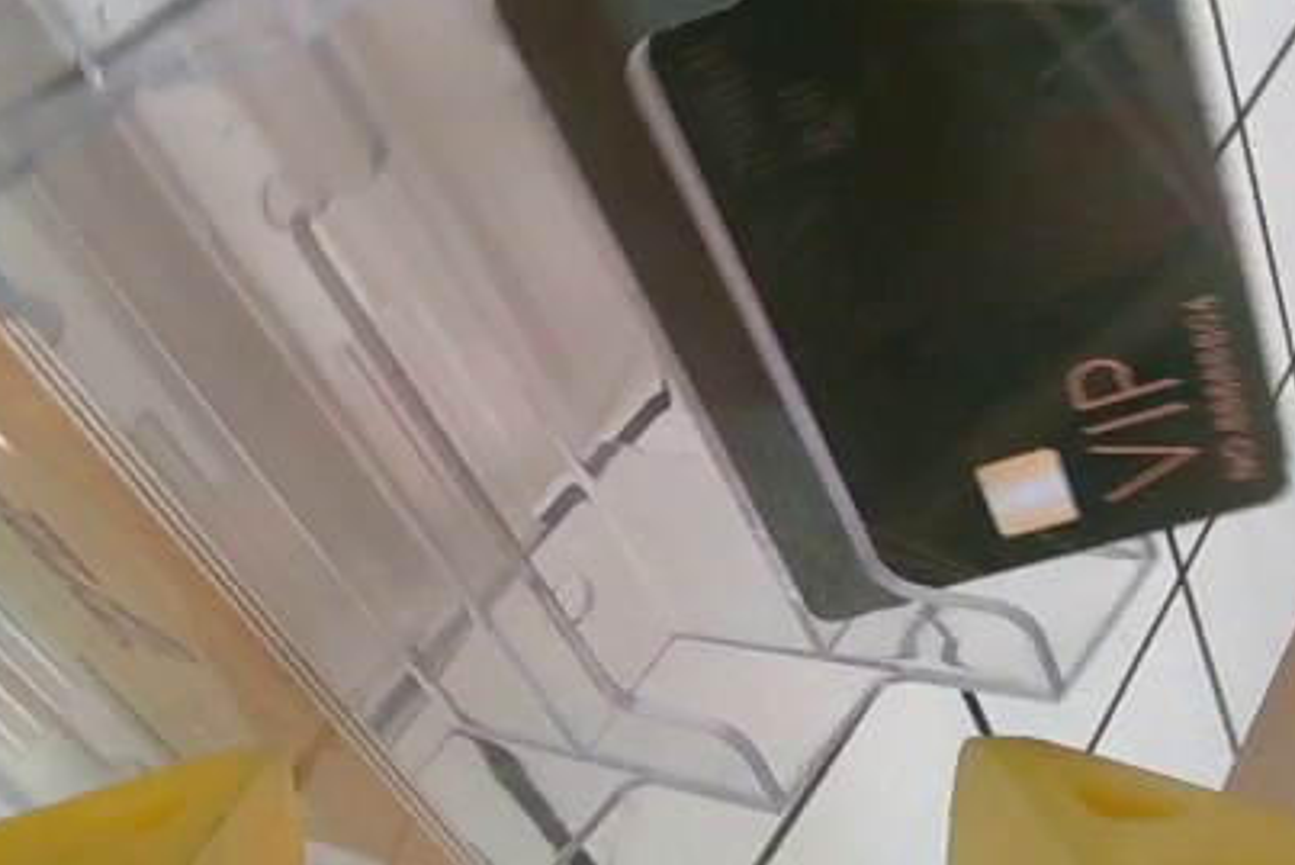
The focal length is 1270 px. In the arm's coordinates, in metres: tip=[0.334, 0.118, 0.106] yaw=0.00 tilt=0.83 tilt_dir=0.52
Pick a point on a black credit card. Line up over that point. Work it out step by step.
Black credit card: pixel (952, 136)
Going straight down, the gripper lands at: (136, 586)
Error right in the image ≈ 0.038 m
Error up in the image ≈ 0.049 m
Image right, in the arm's axes = (cos(yaw), sin(yaw)) = (cos(0.00), sin(0.00)) = (1.000, 0.000)
Image up, in the arm's axes = (-sin(yaw), cos(yaw)) = (0.000, 1.000)
Move = error right × image right + error up × image up = 0.038 × (1.000, 0.000) + 0.049 × (0.000, 1.000) = (0.038, 0.049) m
Goal = tip + move = (0.334, 0.118) + (0.038, 0.049) = (0.372, 0.167) m
Length of the move = √(0.038² + 0.049²) = 0.062 m
Already lined up (within 0.02 m)? 0.062 ≥ 0.02, so no
